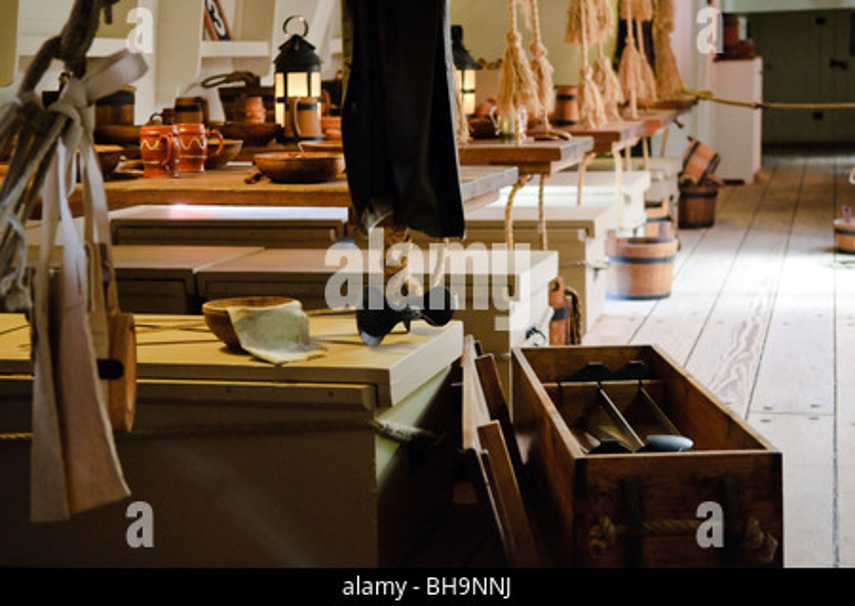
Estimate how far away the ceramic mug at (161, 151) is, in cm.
354.7
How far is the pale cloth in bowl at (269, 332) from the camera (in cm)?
258.8
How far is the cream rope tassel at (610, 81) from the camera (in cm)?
635.9
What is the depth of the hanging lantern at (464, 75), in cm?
527.0
